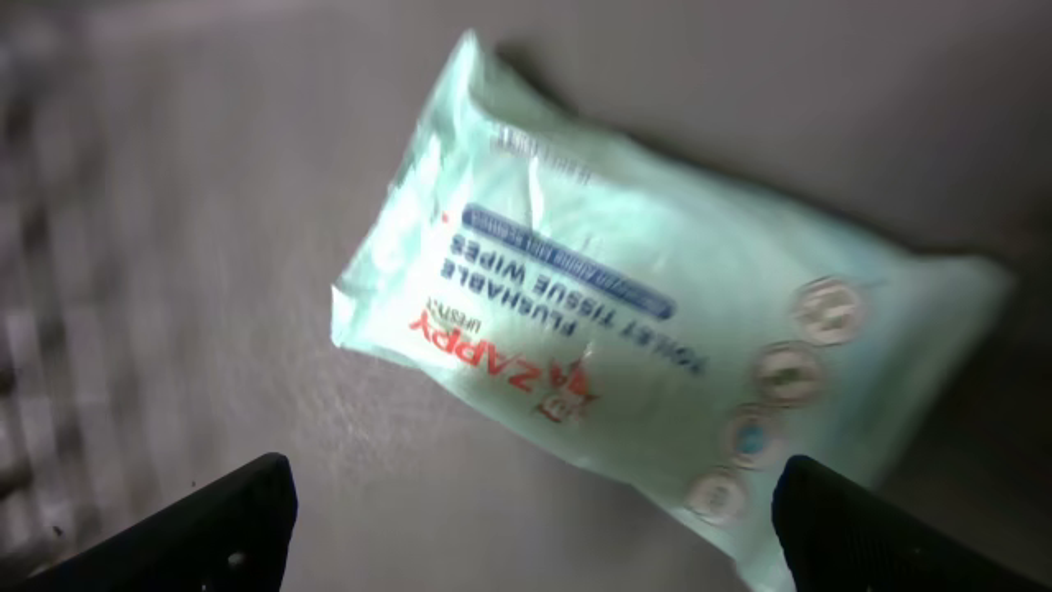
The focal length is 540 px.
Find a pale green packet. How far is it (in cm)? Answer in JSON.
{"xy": [696, 334], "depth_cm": 10.7}
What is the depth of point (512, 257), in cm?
11.2
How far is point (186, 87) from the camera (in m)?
0.15
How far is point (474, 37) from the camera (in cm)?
12.3
